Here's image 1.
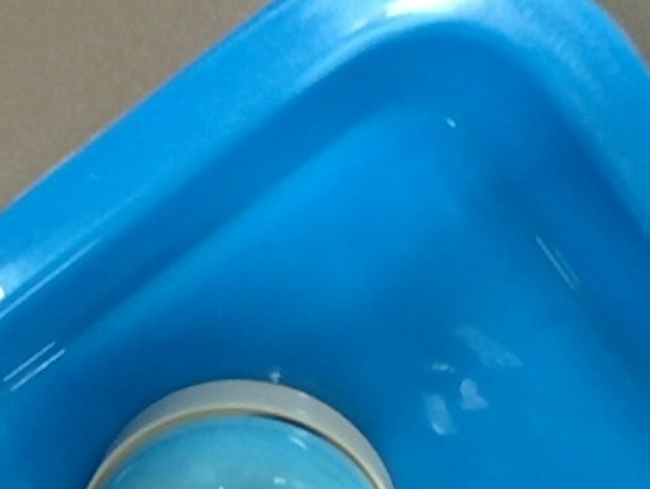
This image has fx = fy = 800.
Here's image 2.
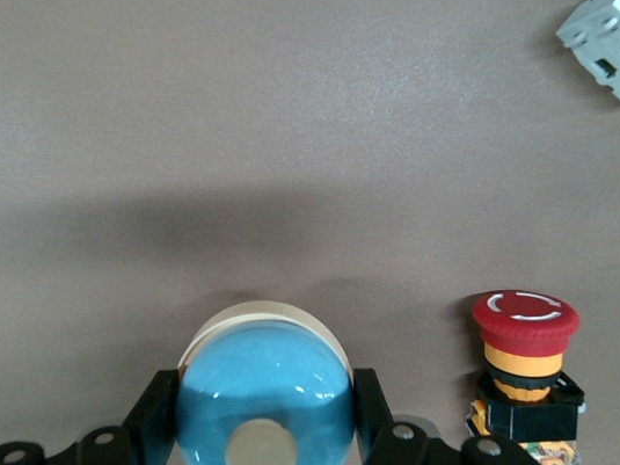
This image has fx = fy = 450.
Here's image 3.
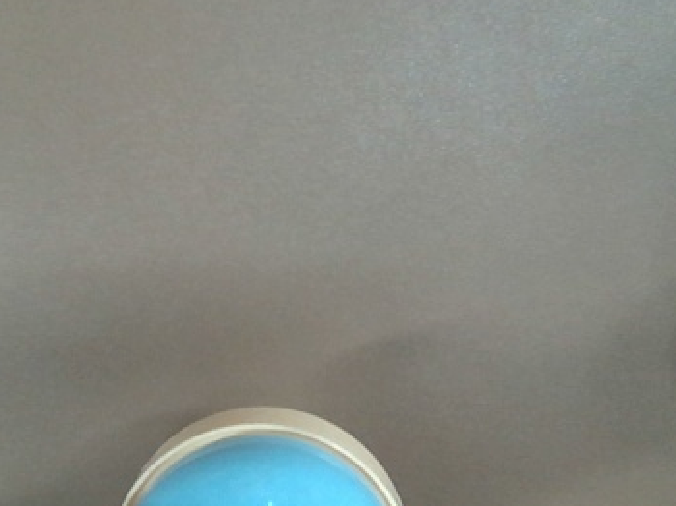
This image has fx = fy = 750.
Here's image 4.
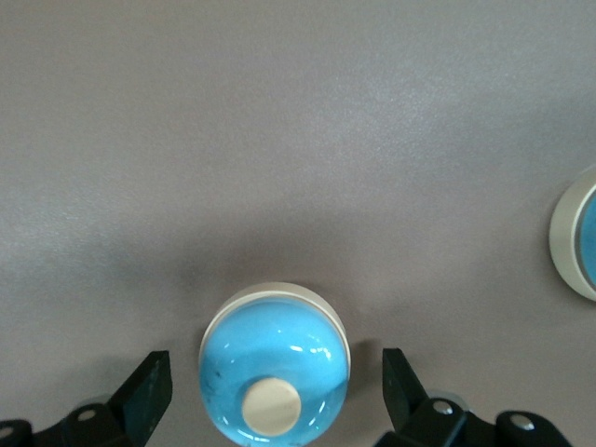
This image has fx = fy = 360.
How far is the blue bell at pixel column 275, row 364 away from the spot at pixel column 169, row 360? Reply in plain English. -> The distance is about 5.5 centimetres.
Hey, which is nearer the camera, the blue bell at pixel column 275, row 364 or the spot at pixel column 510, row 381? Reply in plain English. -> The closer one is the blue bell at pixel column 275, row 364.
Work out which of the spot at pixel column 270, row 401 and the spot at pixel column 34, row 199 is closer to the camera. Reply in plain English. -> Closer: the spot at pixel column 270, row 401
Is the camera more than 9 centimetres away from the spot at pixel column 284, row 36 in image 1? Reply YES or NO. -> YES
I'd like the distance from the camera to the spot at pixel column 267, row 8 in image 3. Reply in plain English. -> It's about 21.4 centimetres away.
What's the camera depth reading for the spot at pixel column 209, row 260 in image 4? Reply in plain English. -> Approximately 15.7 centimetres.
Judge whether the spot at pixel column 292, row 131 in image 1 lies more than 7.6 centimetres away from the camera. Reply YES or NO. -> YES
